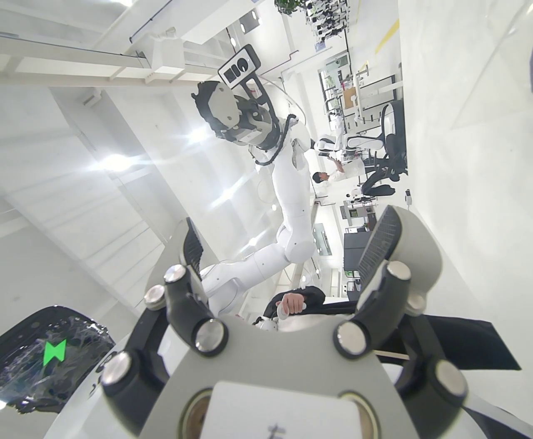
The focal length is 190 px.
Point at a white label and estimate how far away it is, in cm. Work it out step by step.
Position in the image: (241, 410)
Opposite edges: (208, 410), (357, 410)
Size in the image = 357 − 208 = 149 px
Physical size ≈ 3.7 cm
Distance = focal length × physical size / size in the image = 190 × 3.7 / 149 = 4.7 cm
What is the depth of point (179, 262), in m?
0.087
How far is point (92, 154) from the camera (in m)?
3.707
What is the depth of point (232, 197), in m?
5.678
